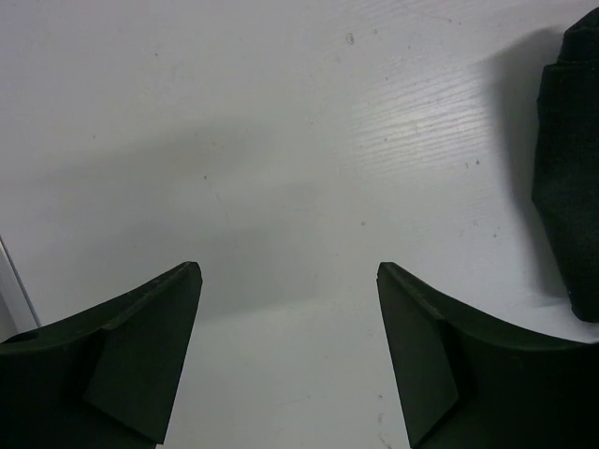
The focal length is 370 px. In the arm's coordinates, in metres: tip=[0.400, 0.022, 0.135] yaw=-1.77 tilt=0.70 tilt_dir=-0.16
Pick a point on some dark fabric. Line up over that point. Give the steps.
Dark fabric: pixel (566, 158)
Where the gripper would land: (301, 219)
Gap right in the image ≈ 0.174 m
Gap up in the image ≈ 0.045 m
Image right, in the arm's axes = (cos(yaw), sin(yaw)) = (cos(-1.77), sin(-1.77)) = (-0.198, -0.980)
Image up, in the arm's axes = (-sin(yaw), cos(yaw)) = (0.980, -0.198)
Move = gap right × image right + gap up × image up = 0.174 × (-0.198, -0.980) + 0.045 × (0.980, -0.198) = (0.010, -0.179) m
Goal = tip + move = (0.400, 0.022) + (0.010, -0.179) = (0.410, -0.157) m
Length of the move = √(0.010² + (-0.179)²) = 0.179 m
Lined up before the move (within 0.02 m)? 0.179 ≥ 0.02, so no
